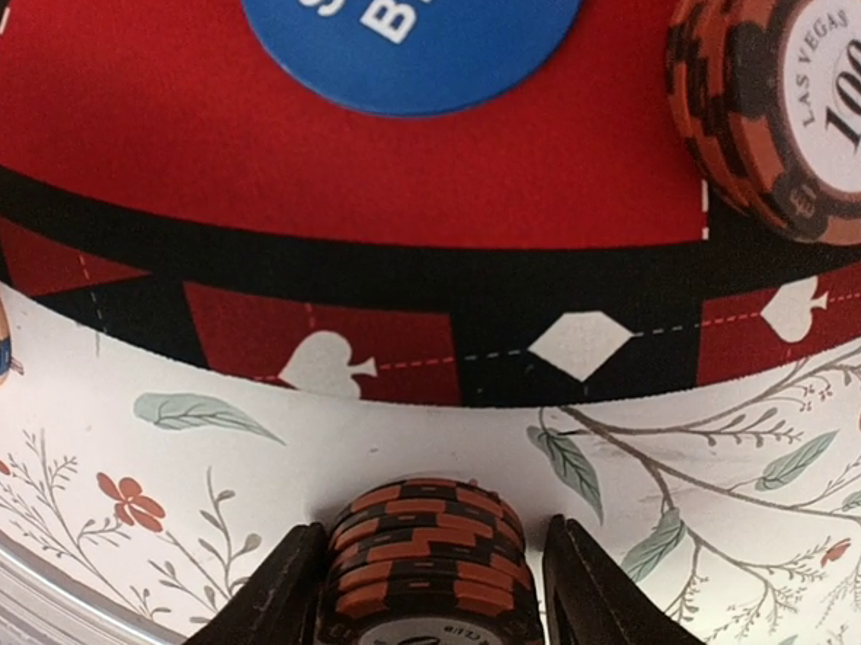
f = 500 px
Relative to the gripper's fingertips, the blue disc near (x=388, y=29) is positioned 0.007 m to the left, 0.093 m up and 0.005 m forward.
